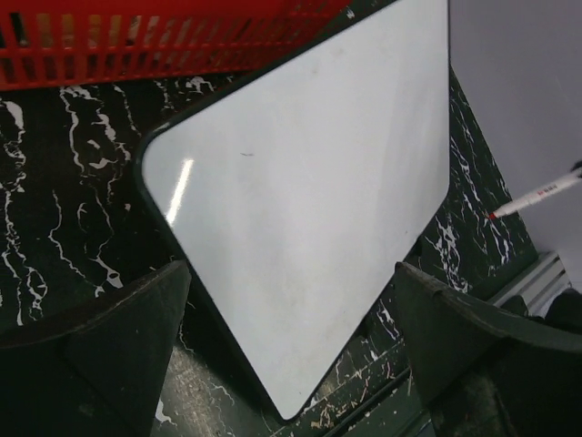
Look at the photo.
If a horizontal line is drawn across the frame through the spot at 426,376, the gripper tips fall above it.
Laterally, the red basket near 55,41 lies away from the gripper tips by 177 millimeters to the left.
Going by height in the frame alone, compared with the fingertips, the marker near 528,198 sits higher.
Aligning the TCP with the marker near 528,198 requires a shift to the right.
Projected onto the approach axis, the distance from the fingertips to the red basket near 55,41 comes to 191 millimeters.
